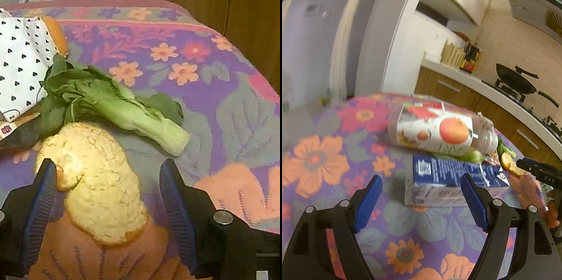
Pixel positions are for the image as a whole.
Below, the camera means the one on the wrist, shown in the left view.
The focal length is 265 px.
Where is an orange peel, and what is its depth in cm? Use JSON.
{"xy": [101, 193], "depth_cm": 13.4}
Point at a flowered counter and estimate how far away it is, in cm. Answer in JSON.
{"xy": [262, 99], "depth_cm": 18.0}
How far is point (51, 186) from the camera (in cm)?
11.0
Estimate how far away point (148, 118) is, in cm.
16.2
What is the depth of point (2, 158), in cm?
17.5
